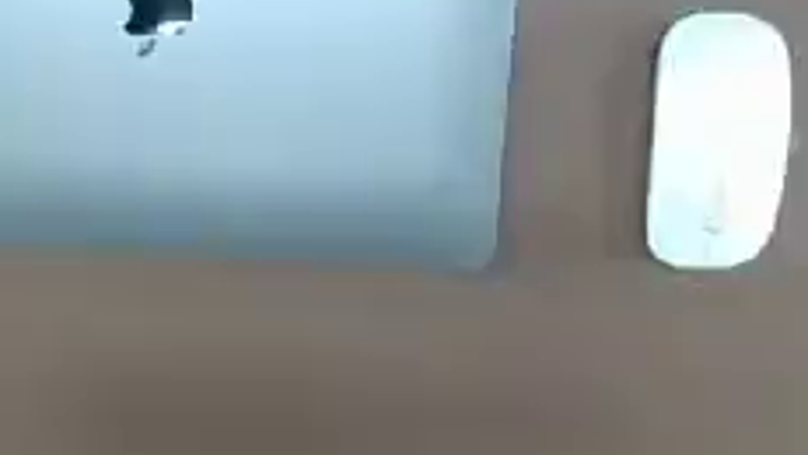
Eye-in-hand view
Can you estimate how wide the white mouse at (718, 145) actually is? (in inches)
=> Around 2.5 inches, I'd say.
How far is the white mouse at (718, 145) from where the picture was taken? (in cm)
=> 58.5 centimetres from the camera.
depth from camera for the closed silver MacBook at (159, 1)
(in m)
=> It's about 0.575 metres away.
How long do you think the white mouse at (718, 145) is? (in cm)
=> Around 11.3 centimetres, longest side.
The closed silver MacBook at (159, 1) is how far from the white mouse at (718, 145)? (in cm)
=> Approximately 24.9 centimetres.
